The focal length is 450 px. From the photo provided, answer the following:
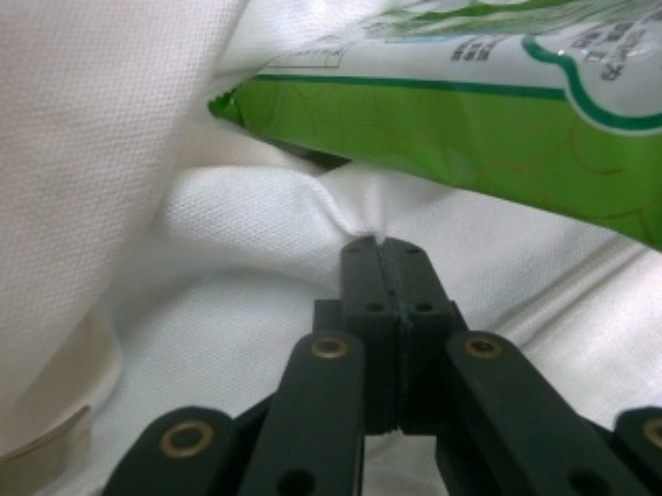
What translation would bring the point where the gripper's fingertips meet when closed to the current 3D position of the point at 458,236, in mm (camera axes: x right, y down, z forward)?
(27, -11, 18)

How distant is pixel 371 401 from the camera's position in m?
0.078

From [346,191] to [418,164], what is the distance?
0.018 metres

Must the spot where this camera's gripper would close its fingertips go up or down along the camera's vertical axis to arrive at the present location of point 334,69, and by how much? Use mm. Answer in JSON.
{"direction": "up", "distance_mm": 43}

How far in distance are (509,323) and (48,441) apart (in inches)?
5.08

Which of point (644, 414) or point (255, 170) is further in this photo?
point (255, 170)

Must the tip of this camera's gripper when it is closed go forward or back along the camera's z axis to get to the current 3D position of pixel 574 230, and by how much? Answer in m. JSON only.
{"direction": "forward", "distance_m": 0.040}

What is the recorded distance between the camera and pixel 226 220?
89 mm

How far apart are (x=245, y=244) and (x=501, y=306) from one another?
0.084 m

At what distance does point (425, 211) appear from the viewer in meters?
0.124

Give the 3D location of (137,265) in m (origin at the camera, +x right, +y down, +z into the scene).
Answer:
(-0.049, 0.004, 0.115)

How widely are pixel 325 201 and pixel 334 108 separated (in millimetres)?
19

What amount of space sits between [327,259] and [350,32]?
0.189 ft

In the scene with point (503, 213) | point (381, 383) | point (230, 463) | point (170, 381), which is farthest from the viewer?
point (503, 213)

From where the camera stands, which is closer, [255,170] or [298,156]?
[255,170]

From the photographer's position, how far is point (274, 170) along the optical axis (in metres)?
0.094

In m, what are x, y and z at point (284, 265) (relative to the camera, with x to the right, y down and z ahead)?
(-0.010, 0.004, 0.096)

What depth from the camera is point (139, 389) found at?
104 millimetres

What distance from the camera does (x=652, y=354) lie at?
0.152 metres

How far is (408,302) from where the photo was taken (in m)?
0.079

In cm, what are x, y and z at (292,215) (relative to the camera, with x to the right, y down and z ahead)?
(-0.8, -0.7, 9.4)

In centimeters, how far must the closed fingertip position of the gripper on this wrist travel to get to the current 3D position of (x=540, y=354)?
6.2

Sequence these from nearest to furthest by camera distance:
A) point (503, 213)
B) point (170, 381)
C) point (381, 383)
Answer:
point (381, 383) → point (170, 381) → point (503, 213)

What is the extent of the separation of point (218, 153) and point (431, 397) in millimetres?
74

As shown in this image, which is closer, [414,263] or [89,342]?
[414,263]

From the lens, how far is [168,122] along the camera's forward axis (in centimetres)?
10.0

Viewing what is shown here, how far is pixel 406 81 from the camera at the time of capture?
0.081 meters
